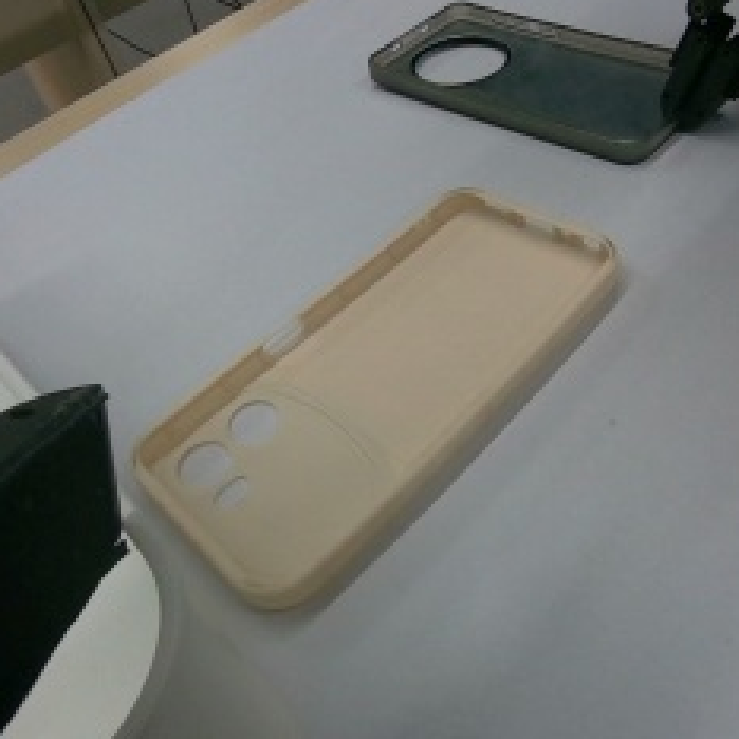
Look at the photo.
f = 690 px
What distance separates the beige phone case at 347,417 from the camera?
224mm
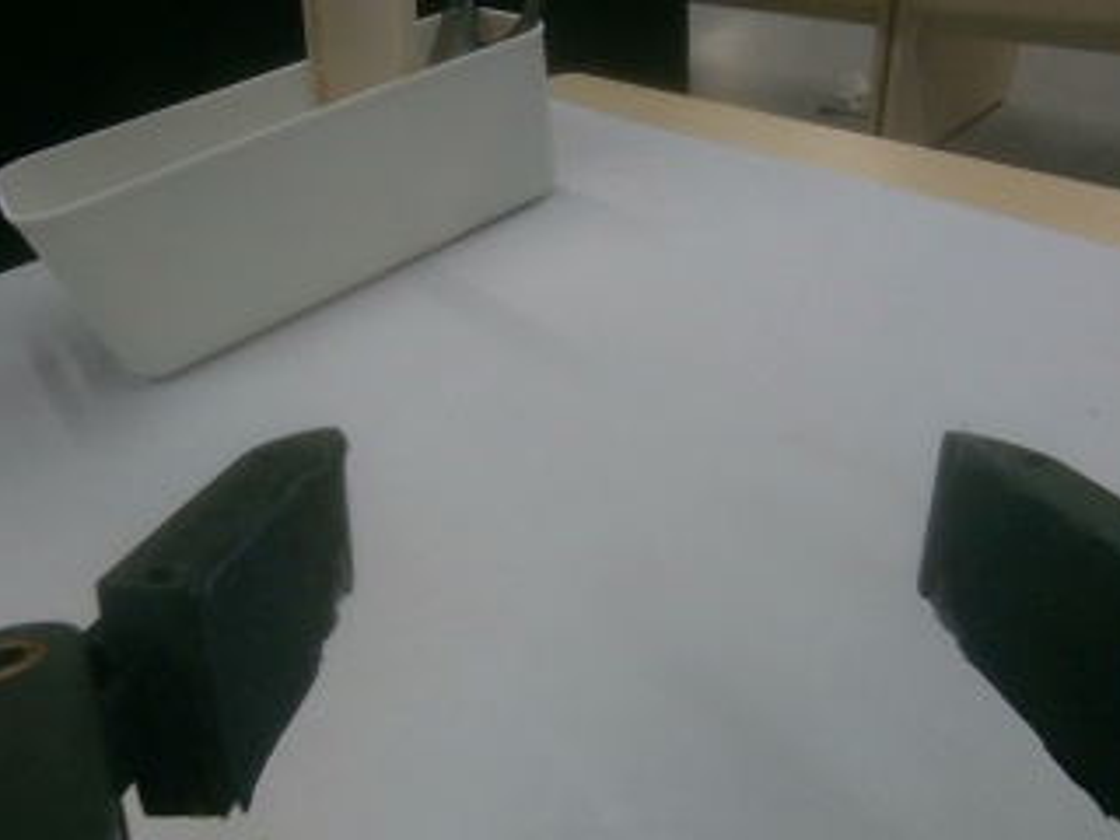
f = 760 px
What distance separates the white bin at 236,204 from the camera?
350mm
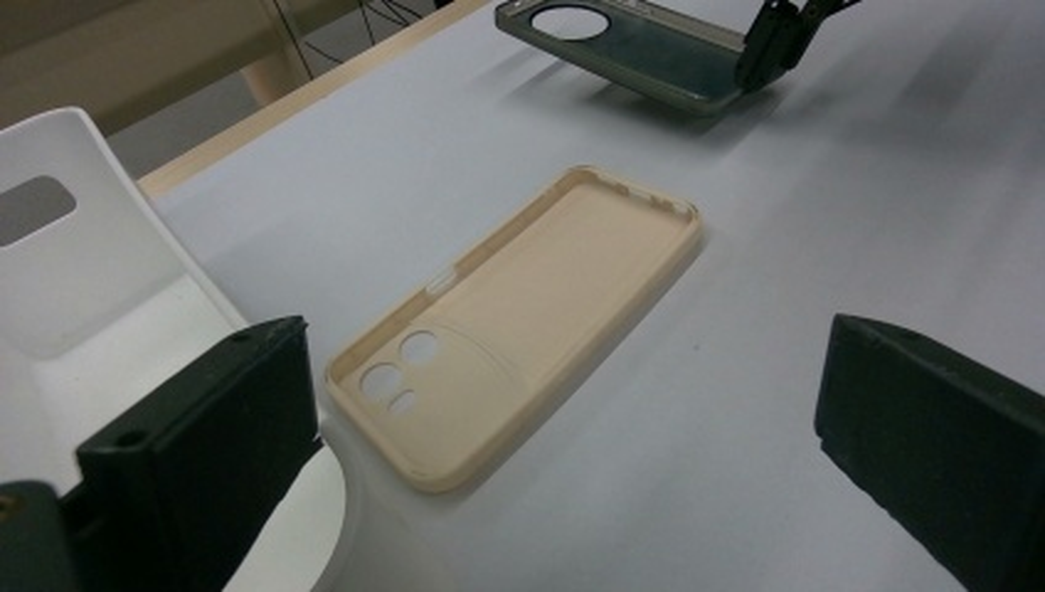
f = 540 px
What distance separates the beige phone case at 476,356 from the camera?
221mm
